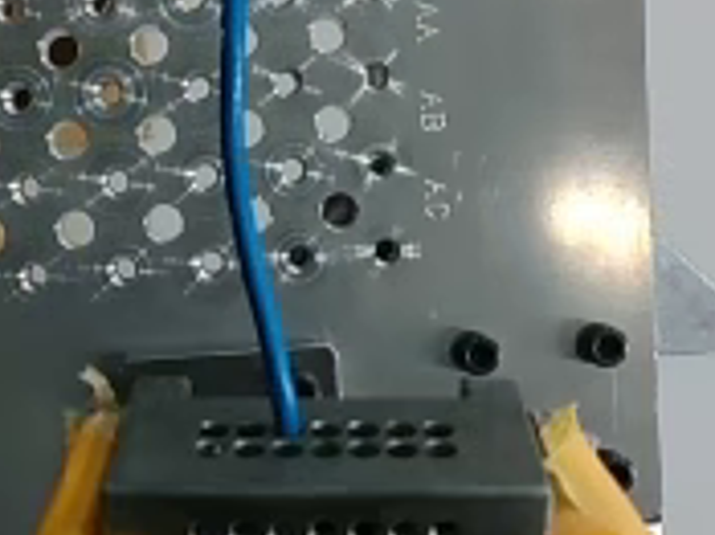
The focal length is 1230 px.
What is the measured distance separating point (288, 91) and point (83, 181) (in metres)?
0.050

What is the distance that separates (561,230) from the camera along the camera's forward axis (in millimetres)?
285

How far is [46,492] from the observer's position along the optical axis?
10.94 inches

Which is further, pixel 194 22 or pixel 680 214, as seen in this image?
pixel 680 214

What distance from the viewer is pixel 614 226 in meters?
0.286

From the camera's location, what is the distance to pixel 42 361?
275 millimetres

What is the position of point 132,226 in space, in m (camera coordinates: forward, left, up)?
(0.275, 0.051, 0.009)

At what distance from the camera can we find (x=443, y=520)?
0.110 meters

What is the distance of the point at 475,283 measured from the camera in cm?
28.4

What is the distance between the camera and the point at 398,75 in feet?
0.913

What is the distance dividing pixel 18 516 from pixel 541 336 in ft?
0.417

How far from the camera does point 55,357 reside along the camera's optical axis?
276 mm

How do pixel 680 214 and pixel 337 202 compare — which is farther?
pixel 680 214

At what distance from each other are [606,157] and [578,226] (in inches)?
0.67

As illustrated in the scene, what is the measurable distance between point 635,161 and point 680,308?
43mm

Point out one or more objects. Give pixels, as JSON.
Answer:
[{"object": "dark grey connector", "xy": [328, 467]}, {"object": "blue cable", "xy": [234, 108]}]

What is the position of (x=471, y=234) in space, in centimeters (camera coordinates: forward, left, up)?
(28.3, -2.6, 0.7)
